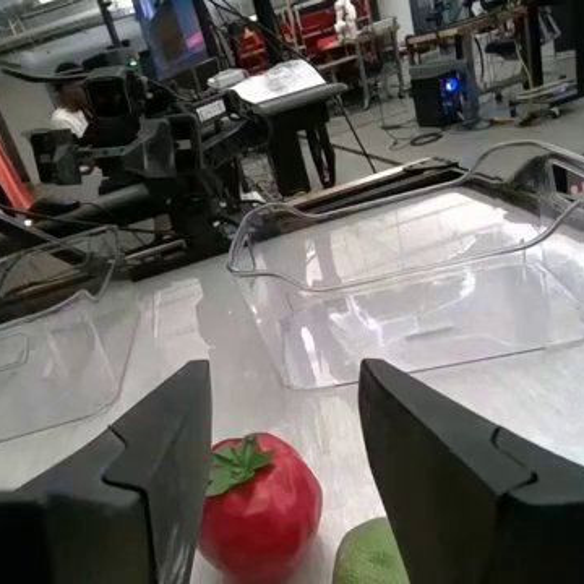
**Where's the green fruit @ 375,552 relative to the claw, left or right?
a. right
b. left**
a.

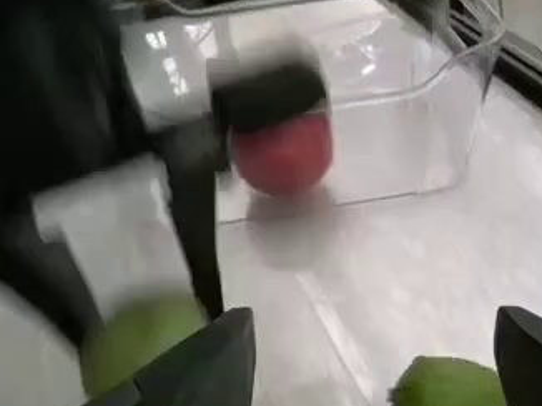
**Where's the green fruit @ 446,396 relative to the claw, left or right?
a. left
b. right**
b.

